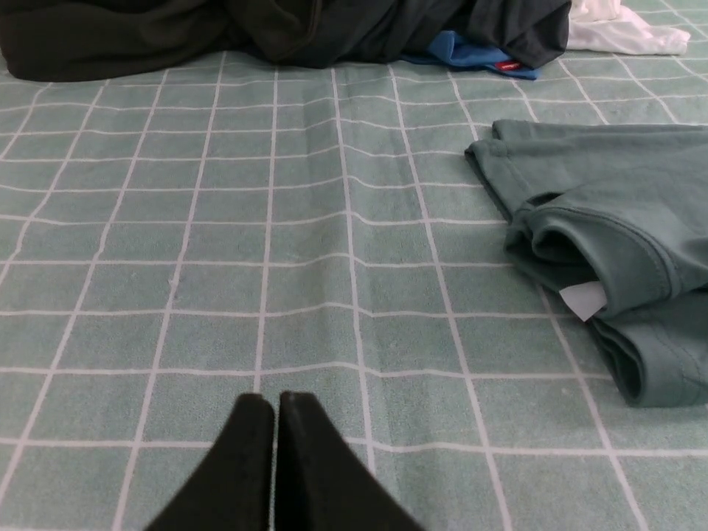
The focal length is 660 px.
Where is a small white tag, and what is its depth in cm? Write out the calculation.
Position in the image: (585, 296)
Opposite edges: (570, 308), (601, 284)
Size in pixels = √((601 − 570)² + (308 − 284)²) = 39 px
Actual size ≈ 1.7 cm
Depth = focal length × actual size ÷ size in pixels = 660 × 1.7 ÷ 39 = 28.8 cm
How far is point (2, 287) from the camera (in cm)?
35.5
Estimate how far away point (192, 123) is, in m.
0.501
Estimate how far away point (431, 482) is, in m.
0.253
